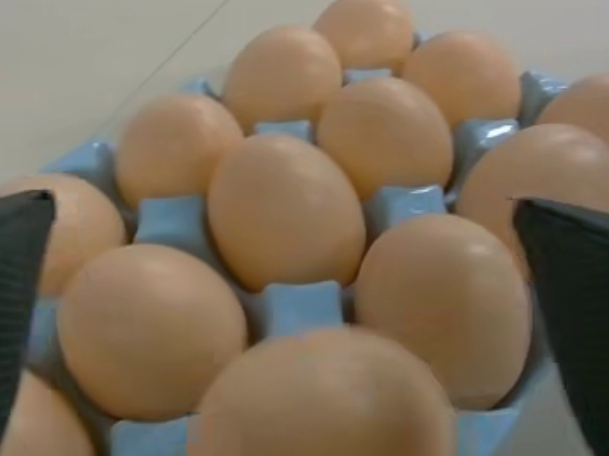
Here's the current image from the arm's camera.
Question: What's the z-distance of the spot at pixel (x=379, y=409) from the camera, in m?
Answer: It's about 0.110 metres away.

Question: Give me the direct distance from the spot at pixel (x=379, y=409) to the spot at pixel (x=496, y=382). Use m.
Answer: My estimate is 0.044 metres.

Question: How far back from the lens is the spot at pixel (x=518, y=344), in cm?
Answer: I'd say 14.7 centimetres.

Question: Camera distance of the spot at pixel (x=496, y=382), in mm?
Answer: 145 millimetres or so.

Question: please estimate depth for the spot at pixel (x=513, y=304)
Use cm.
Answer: Close to 14.7 centimetres.

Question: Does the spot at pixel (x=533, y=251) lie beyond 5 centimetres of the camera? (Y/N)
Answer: Y.

